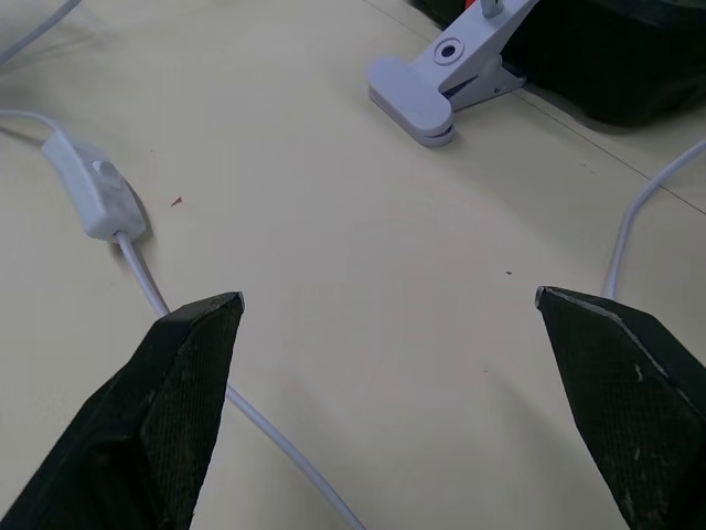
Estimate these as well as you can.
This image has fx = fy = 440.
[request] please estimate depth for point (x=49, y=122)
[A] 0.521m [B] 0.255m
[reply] [B] 0.255m
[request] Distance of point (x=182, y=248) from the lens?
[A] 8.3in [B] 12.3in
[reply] [A] 8.3in
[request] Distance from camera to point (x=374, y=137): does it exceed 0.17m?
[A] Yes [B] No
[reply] [A] Yes
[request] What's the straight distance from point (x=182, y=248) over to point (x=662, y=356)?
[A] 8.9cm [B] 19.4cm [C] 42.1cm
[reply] [B] 19.4cm
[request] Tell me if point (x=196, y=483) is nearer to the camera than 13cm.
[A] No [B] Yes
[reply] [B] Yes
